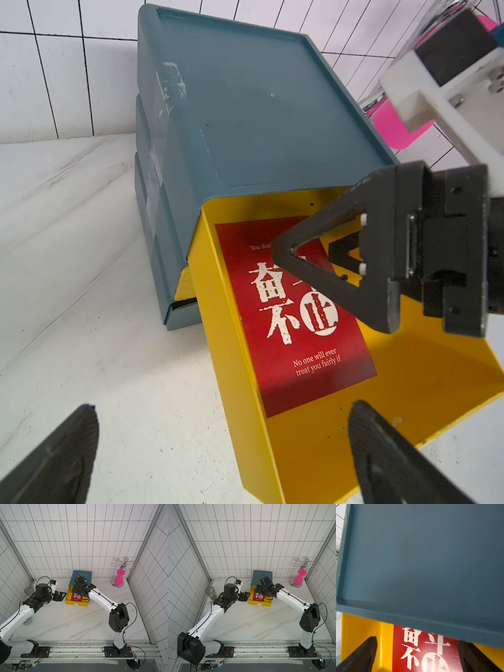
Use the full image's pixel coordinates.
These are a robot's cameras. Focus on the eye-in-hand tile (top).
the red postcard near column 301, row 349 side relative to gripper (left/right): Right.
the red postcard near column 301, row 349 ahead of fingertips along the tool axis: 0.096 m.
